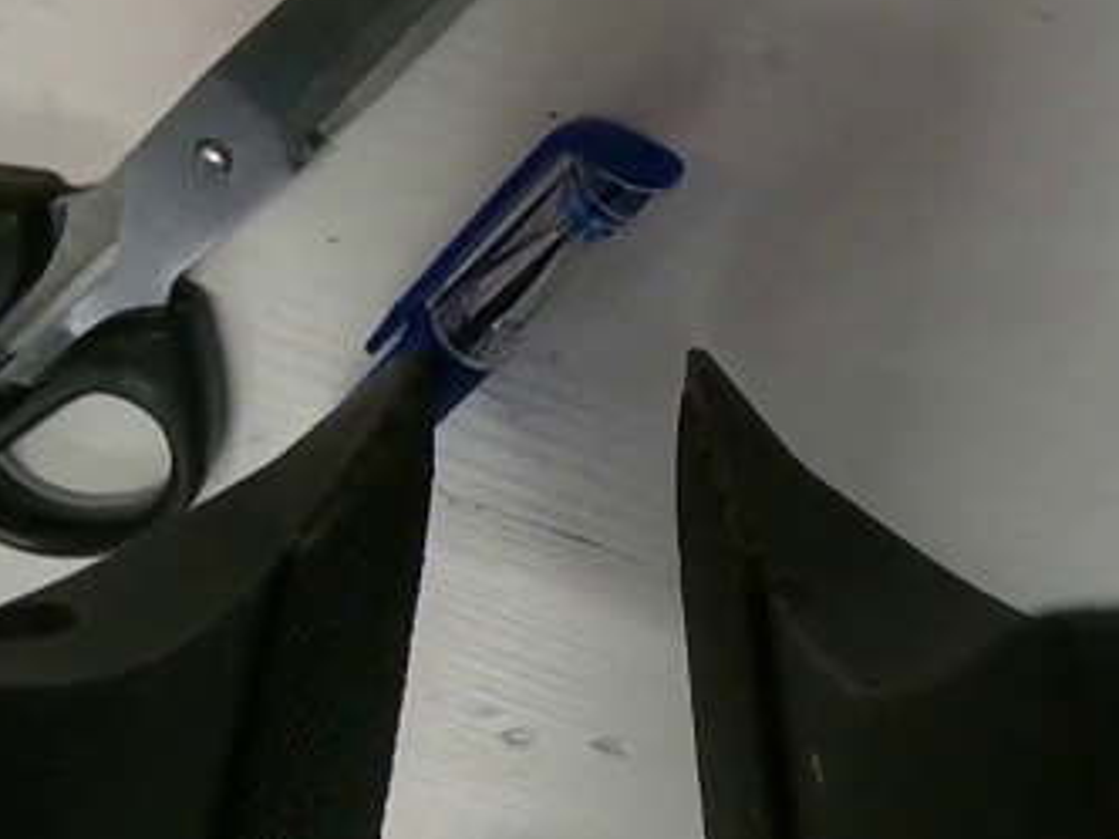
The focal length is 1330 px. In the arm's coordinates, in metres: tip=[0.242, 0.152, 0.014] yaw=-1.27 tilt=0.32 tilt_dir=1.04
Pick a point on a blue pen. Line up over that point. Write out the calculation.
Blue pen: pixel (591, 173)
Spot straight below the gripper: (568, 346)
Gap right in the picture: about 0.003 m
Gap up in the picture: about 0.027 m
Picture right, in the arm's axes = (cos(yaw), sin(yaw)) = (cos(-1.27), sin(-1.27)) = (0.296, -0.955)
Picture up, in the arm's axes = (-sin(yaw), cos(yaw)) = (0.955, 0.296)
Move = gap right * picture right + gap up * picture up = 0.003 * (0.296, -0.955) + 0.027 * (0.955, 0.296) = (0.027, 0.005) m
New position = tip + move = (0.242, 0.152) + (0.027, 0.005) = (0.269, 0.157) m
Length of the move = sqrt(0.027^2 + 0.005^2) = 0.027 m
Lined up before the move (within 0.02 m)? 0.027 >= 0.02, so no
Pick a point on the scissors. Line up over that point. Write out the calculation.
Scissors: pixel (75, 301)
Spot straight below the gripper: (568, 346)
Gap right in the picture: about -0.062 m
Gap up in the picture: about -0.002 m
Picture right, in the arm's axes = (cos(yaw), sin(yaw)) = (cos(-1.27), sin(-1.27)) = (0.296, -0.955)
Picture up, in the arm's axes = (-sin(yaw), cos(yaw)) = (0.955, 0.296)
Move = gap right * picture right + gap up * picture up = -0.062 * (0.296, -0.955) + (-0.002) * (0.955, 0.296) = (-0.020, 0.059) m
New position = tip + move = (0.242, 0.152) + (-0.020, 0.059) = (0.222, 0.211) m
Length of the move = sqrt((-0.020)^2 + 0.059^2) = 0.062 m
Lined up before the move (within 0.02 m)? 0.062 >= 0.02, so no
